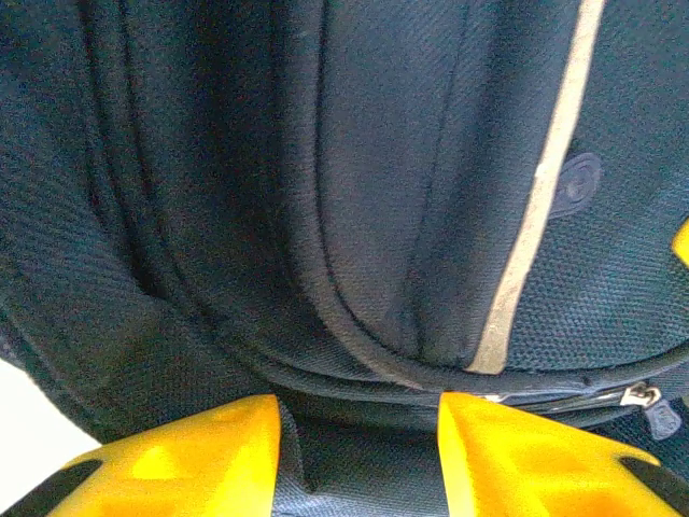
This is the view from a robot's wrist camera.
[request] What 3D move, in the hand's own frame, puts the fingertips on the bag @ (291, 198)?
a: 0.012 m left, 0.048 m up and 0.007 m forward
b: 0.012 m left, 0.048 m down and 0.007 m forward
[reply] a: 0.012 m left, 0.048 m up and 0.007 m forward
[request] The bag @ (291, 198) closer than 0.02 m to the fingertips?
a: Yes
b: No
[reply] b: No
